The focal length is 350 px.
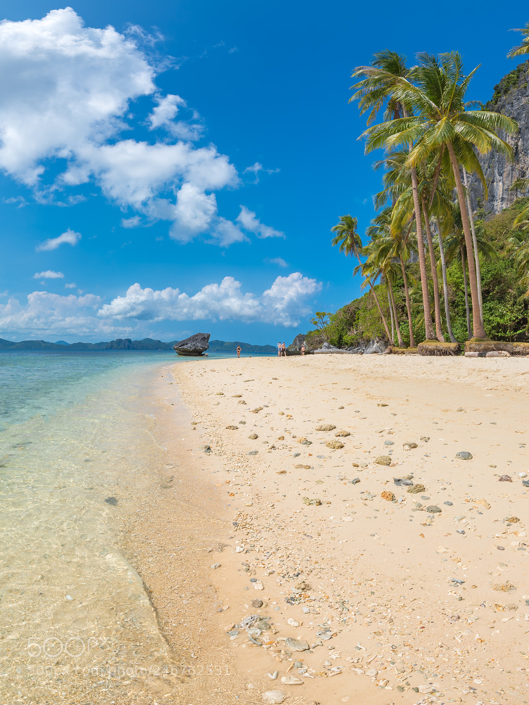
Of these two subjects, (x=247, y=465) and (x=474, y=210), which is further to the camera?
(x=474, y=210)

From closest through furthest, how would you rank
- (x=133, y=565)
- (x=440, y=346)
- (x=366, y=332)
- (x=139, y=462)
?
(x=133, y=565) → (x=139, y=462) → (x=440, y=346) → (x=366, y=332)

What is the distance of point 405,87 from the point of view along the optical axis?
19094 millimetres

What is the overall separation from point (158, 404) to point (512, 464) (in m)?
10.8

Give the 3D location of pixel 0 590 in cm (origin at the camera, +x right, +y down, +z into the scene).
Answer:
(-243, 218, 320)

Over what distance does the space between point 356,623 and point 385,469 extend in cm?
265

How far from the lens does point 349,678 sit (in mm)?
2236

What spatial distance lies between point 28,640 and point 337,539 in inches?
110

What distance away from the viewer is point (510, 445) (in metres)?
5.30

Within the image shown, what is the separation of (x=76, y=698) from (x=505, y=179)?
9505 centimetres

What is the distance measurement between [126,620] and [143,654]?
42cm

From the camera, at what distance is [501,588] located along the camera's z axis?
2.77 meters

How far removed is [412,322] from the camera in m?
41.5

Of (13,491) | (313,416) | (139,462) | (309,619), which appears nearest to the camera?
(309,619)

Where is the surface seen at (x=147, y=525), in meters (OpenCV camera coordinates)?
(-1.48, 2.19, 4.42)

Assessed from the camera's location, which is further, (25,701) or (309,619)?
(309,619)

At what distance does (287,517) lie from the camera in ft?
14.2

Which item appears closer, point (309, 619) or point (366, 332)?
point (309, 619)

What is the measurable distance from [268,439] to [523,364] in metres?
10.9

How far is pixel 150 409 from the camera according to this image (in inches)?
467

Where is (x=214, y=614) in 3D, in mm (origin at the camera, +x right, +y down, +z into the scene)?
(-419, 2216, 2949)

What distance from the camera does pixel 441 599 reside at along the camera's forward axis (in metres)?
2.79

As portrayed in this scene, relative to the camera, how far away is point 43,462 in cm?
652
